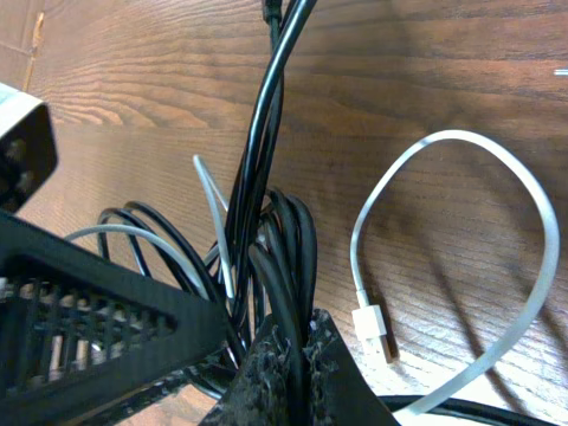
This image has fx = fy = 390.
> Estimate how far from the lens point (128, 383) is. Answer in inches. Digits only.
3.9
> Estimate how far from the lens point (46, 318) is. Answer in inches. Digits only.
4.0
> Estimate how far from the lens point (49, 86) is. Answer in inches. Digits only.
25.5
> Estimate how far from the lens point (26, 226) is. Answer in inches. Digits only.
4.1
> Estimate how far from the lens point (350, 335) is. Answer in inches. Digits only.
7.3
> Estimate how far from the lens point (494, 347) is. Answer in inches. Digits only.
5.5
